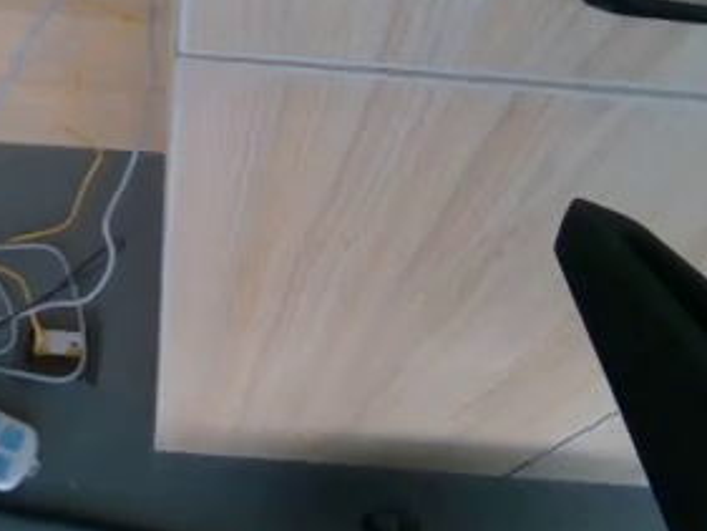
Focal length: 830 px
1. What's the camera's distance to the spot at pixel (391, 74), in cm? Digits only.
40.3
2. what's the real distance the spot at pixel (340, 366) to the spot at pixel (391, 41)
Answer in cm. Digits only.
39.8
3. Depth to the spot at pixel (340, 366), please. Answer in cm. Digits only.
73.4
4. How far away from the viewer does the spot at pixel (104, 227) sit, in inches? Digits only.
43.8
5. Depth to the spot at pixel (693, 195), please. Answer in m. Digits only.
0.514
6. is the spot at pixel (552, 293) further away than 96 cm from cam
No
